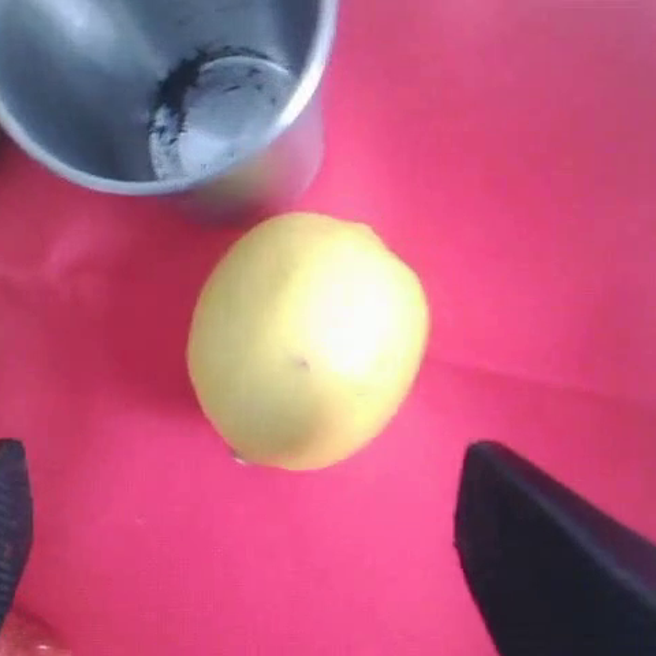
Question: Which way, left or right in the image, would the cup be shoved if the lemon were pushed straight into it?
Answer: Left

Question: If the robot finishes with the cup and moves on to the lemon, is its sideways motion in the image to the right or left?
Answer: Right

